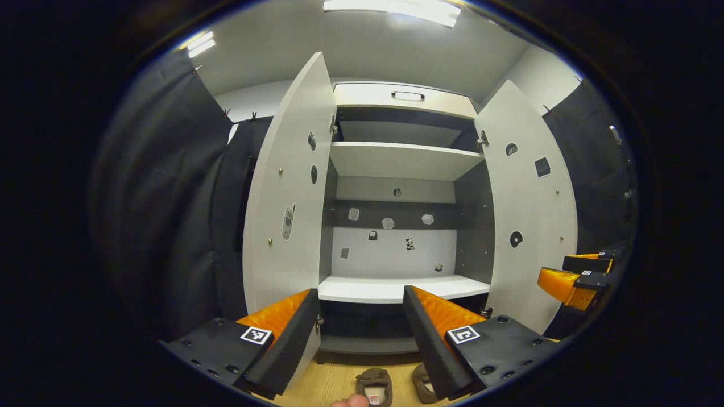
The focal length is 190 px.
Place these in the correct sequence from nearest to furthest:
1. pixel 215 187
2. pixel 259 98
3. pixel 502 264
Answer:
pixel 502 264 → pixel 215 187 → pixel 259 98

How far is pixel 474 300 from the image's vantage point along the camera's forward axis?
43.5 cm

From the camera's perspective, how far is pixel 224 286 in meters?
0.665

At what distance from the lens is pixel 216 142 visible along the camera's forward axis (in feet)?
2.497

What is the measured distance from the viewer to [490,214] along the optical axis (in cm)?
45.1

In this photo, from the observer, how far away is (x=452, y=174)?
0.655m

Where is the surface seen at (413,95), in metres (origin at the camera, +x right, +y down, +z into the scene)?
(0.183, -0.438, 0.525)

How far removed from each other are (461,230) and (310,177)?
1.978 feet

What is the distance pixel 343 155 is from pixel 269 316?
555mm

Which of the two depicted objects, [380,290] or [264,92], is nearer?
[380,290]

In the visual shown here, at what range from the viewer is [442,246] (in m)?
0.683

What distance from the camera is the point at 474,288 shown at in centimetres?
38.9

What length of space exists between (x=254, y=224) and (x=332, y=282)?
440 mm

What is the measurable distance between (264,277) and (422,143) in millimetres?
779

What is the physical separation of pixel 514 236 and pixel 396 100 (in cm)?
58.8

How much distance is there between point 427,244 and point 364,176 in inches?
16.25

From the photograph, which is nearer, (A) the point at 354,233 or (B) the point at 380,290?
(B) the point at 380,290

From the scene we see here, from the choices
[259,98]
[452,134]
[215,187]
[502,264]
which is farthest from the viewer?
[259,98]

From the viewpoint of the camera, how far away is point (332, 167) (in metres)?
0.636

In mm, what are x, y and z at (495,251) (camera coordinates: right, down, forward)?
(380, 152, 397)

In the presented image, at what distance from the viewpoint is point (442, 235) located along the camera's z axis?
0.693 m

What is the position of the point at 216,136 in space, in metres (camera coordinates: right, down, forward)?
(-0.872, -0.468, 0.757)

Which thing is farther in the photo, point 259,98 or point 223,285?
point 259,98
